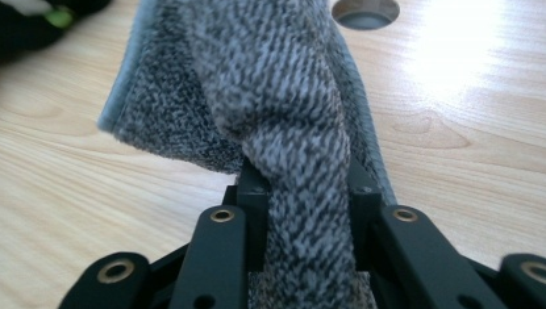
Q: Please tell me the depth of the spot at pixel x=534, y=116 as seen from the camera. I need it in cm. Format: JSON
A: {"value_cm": 15.0}
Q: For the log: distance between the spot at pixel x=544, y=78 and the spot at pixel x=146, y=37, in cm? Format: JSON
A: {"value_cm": 20.7}
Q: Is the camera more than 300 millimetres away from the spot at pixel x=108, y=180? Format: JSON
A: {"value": false}
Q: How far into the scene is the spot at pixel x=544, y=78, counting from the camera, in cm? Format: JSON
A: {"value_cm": 16.2}
